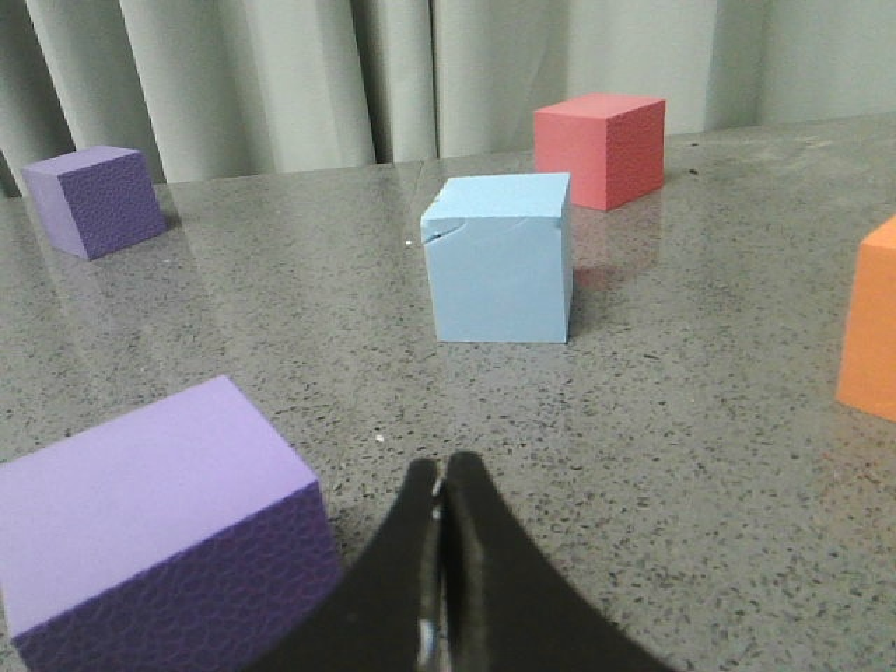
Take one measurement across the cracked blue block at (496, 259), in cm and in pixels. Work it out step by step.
True size ≈ 8.1 cm
Edge pixels: (494, 176), (498, 342)
Size in pixels = √((498 - 494)² + (342 - 176)²) = 166 px
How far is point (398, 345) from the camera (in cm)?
32.4
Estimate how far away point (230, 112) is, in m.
0.630
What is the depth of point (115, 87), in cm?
62.8
